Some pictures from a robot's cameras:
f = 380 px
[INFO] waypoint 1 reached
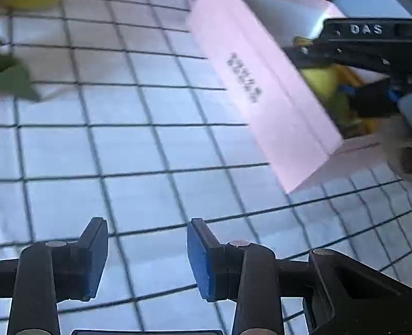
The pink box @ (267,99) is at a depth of 29.4 centimetres.
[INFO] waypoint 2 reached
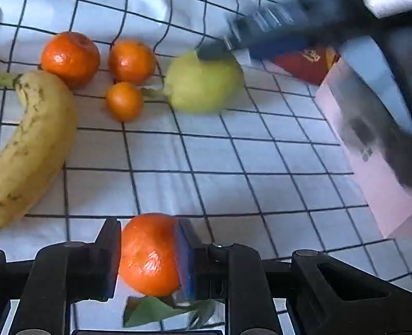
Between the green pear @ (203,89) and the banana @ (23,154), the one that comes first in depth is the banana.
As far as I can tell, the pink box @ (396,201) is 31.4 centimetres from the camera.
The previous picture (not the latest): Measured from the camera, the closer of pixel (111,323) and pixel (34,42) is pixel (111,323).
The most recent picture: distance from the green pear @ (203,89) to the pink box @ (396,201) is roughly 19.9 centimetres
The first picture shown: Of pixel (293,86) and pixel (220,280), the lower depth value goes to pixel (220,280).
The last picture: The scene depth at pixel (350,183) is 35.5 centimetres.
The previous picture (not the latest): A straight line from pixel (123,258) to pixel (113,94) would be 12.3 centimetres long.
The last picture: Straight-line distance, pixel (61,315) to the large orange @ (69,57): 24.4 centimetres.
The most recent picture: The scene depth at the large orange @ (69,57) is 27.0 centimetres.
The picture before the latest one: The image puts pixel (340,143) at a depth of 25.0 centimetres.
